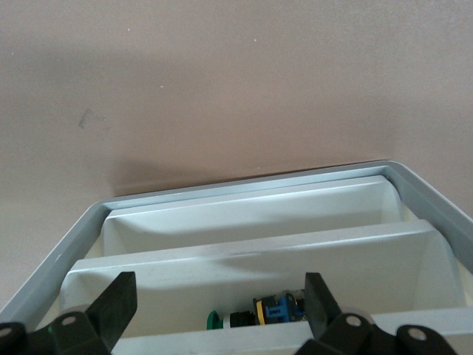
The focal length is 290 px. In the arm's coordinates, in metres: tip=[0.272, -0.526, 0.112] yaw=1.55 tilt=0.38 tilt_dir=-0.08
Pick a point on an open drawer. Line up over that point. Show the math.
Open drawer: pixel (259, 251)
Spot straight below the gripper: (220, 289)
Error right in the image: about 0.023 m
Error up in the image: about 0.000 m
Image right, in the arm's axes = (cos(yaw), sin(yaw)) = (cos(1.55), sin(1.55)) = (0.021, 1.000)
Image up, in the arm's axes = (-sin(yaw), cos(yaw)) = (-1.000, 0.021)
Move = error right * image right + error up * image up = 0.023 * (0.021, 1.000) + 0.000 * (-1.000, 0.021) = (0.000, 0.023) m
New position = tip + move = (0.272, -0.526) + (0.000, 0.023) = (0.272, -0.503) m
Distance to move = sqrt(0.000^2 + 0.023^2) = 0.023 m
Lined up already (within 0.02 m)? 0.023 >= 0.02, so no
